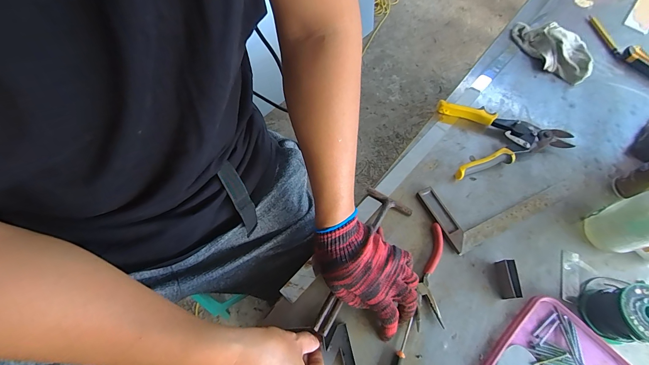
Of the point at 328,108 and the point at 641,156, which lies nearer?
the point at 328,108

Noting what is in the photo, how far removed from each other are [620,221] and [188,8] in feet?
1.960

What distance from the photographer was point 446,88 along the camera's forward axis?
1.638m

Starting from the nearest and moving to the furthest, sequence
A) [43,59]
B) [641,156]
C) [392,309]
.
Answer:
[43,59] → [392,309] → [641,156]

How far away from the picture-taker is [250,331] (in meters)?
0.294

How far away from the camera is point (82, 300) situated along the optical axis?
9.36 inches

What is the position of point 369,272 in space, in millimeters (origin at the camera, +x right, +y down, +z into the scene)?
(57, 112, 376)

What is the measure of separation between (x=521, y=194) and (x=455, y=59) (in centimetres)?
154.5

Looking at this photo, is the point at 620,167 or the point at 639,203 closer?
the point at 639,203

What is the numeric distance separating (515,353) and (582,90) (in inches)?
21.81

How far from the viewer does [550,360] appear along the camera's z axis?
39.5 centimetres

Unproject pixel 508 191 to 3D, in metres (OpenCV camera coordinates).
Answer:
(0.312, 0.015, 0.510)

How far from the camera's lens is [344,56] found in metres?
0.293

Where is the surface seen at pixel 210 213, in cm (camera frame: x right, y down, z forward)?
(-14.2, 3.8, 37.7)

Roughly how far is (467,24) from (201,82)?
7.060 feet

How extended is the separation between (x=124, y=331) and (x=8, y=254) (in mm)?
105

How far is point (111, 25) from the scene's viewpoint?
17.1 cm

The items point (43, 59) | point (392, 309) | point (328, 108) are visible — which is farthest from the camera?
point (392, 309)

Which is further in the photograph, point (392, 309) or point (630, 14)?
point (630, 14)

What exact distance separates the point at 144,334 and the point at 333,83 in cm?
28.2

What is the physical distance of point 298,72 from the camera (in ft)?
1.049

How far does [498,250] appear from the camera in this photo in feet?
1.504

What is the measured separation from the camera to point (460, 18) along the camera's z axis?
1.922 m
